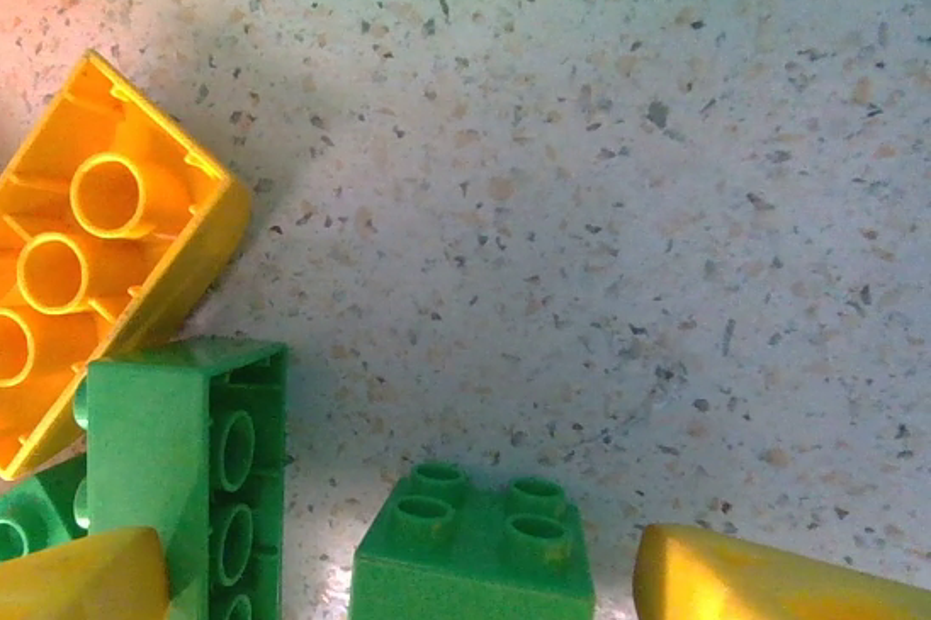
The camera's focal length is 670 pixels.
Q1. Would 'it's to the right of the green brick at 31,518' be a correct hint for locating the green lego at 473,603 in this photo? Return JSON.
A1. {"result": "yes"}

Q2. If the green brick at 31,518 were nudged slightly leftward in the image, would it get farther sideways from the green lego at 473,603? Return JSON.
A2. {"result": "yes"}

